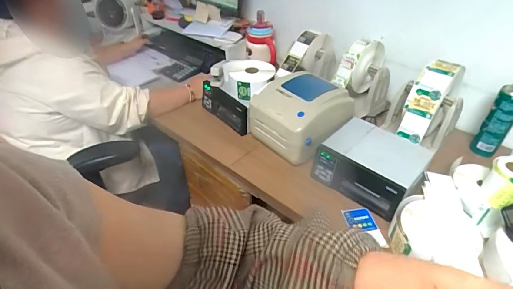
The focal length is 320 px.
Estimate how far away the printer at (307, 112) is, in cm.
86.8
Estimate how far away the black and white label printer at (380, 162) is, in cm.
79.4
